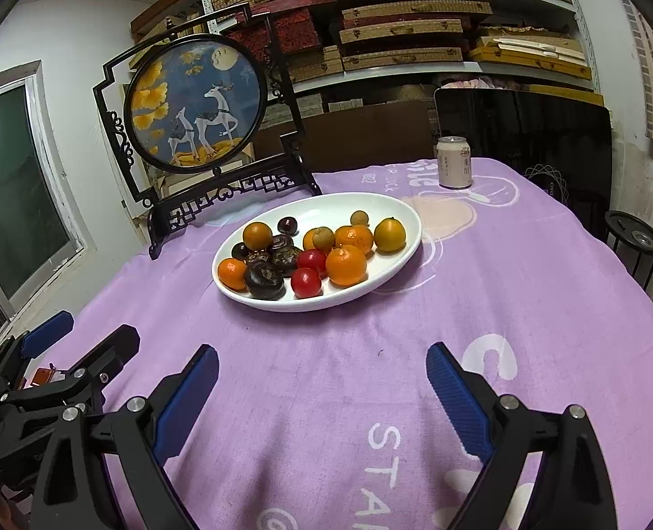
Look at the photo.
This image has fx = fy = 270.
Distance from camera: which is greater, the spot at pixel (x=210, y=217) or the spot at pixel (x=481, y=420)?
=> the spot at pixel (x=210, y=217)
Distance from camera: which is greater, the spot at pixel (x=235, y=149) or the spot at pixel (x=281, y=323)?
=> the spot at pixel (x=235, y=149)
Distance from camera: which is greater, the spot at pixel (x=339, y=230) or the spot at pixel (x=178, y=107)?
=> the spot at pixel (x=178, y=107)
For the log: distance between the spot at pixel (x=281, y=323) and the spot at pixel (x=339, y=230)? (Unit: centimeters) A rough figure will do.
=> 12 cm
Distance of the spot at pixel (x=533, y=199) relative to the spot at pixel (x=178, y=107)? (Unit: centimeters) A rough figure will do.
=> 67 cm
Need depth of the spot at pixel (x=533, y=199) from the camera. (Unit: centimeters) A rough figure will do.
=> 34 cm
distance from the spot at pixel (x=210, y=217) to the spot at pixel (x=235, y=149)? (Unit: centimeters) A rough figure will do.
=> 17 cm
